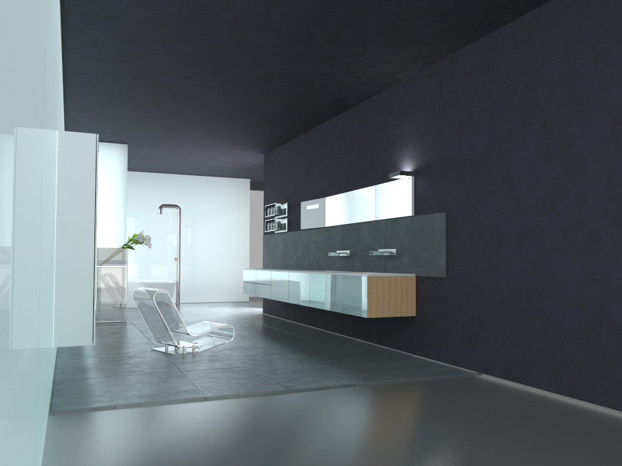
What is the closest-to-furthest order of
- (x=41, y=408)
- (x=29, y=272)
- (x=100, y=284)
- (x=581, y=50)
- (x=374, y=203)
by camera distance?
1. (x=29, y=272)
2. (x=41, y=408)
3. (x=581, y=50)
4. (x=374, y=203)
5. (x=100, y=284)

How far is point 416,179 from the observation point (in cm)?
755

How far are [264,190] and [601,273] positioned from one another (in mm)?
9385

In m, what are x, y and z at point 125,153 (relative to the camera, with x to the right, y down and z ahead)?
(-4.03, -1.73, 12.28)

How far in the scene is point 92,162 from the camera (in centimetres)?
592

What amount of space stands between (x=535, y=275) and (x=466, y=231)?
1.16 meters

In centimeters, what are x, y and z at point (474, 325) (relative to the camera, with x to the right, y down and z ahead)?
(186, 105, 639)

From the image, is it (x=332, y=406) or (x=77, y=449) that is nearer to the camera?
(x=77, y=449)

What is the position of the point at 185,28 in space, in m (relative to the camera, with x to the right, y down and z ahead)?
(-1.37, -2.24, 6.20)

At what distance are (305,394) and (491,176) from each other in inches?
122

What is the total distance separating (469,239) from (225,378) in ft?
10.4

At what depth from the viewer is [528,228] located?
18.6ft

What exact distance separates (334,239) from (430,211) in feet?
9.22

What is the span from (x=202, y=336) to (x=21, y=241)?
7.75 m

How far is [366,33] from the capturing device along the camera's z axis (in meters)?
6.33

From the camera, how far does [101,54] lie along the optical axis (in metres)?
7.02

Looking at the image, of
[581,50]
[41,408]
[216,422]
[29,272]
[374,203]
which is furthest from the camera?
[374,203]

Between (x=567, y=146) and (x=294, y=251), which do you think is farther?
(x=294, y=251)

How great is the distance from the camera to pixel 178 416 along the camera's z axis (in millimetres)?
4550

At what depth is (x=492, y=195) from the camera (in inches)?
243

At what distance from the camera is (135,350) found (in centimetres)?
778

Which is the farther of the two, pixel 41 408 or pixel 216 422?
pixel 216 422

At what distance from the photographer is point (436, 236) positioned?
23.2ft
